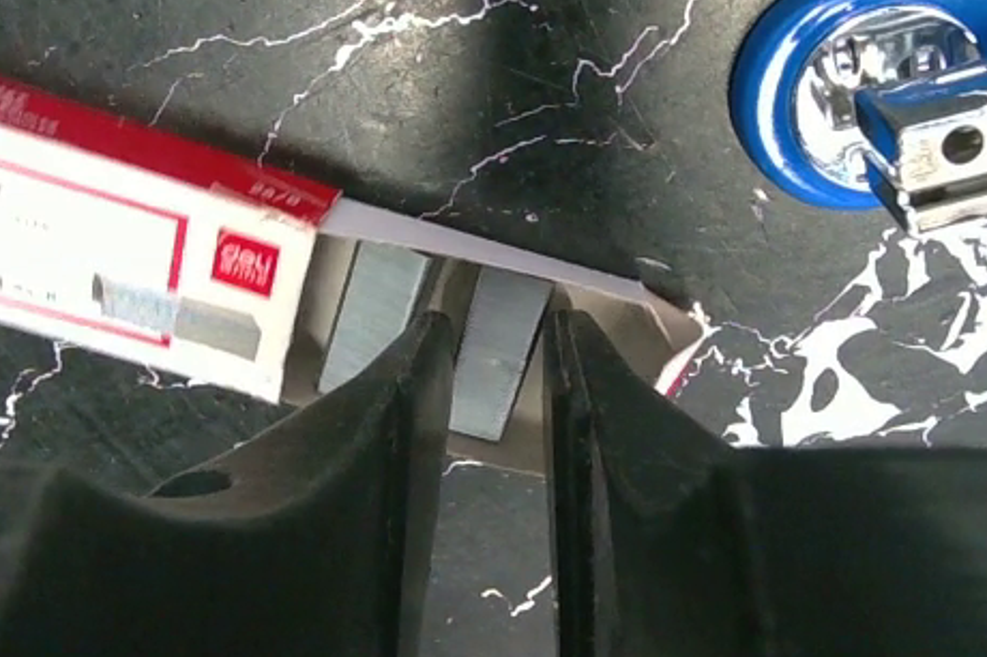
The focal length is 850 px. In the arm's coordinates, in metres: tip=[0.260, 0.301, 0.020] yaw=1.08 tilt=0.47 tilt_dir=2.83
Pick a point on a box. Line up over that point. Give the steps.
Box: at (43, 213)
Spot straight below the gripper: (502, 310)
Error right in the picture: about -0.075 m
Error up in the picture: about 0.021 m
Picture right, in the arm's axes = (cos(yaw), sin(yaw)) = (cos(1.08), sin(1.08)) = (0.471, 0.882)
Picture up, in the arm's axes = (-sin(yaw), cos(yaw)) = (-0.882, 0.471)
Move = error right * picture right + error up * picture up = -0.075 * (0.471, 0.882) + 0.021 * (-0.882, 0.471) = (-0.054, -0.056) m
New position = tip + move = (0.260, 0.301) + (-0.054, -0.056) = (0.206, 0.245) m
Distance to move = sqrt((-0.054)^2 + (-0.056)^2) = 0.078 m
Lined up to begin with (within 0.02 m)? 0.078 >= 0.02, so no
